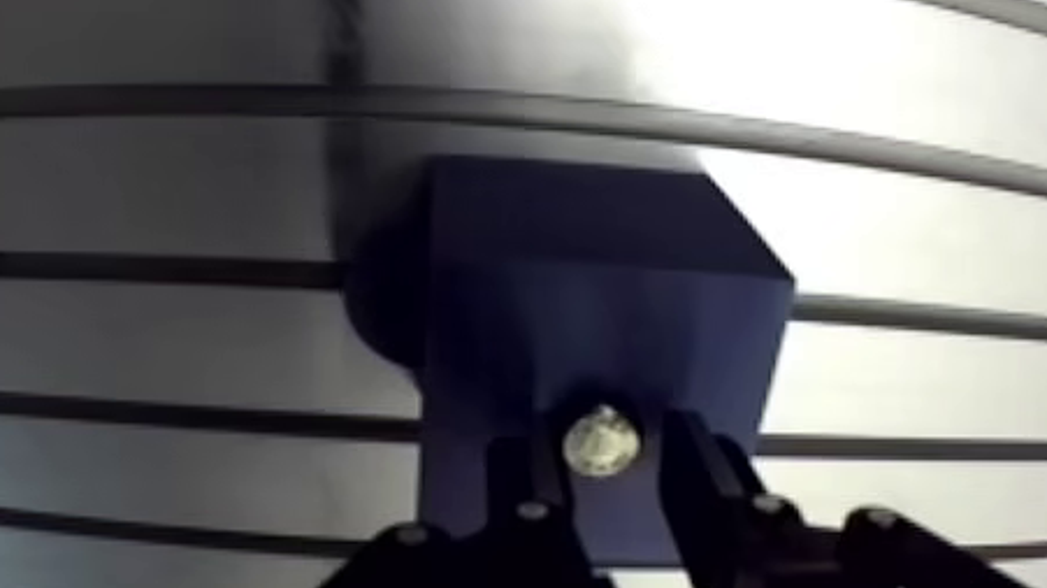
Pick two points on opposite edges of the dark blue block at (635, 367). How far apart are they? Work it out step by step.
Physical size ~ 7.2 cm
Edges: (425, 352), (770, 377)
Apparent size = sqrt((770 - 425)**2 + (377 - 352)**2) = 346 px
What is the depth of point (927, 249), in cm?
24.1
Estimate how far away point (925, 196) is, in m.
0.233
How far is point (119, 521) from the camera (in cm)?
29.8
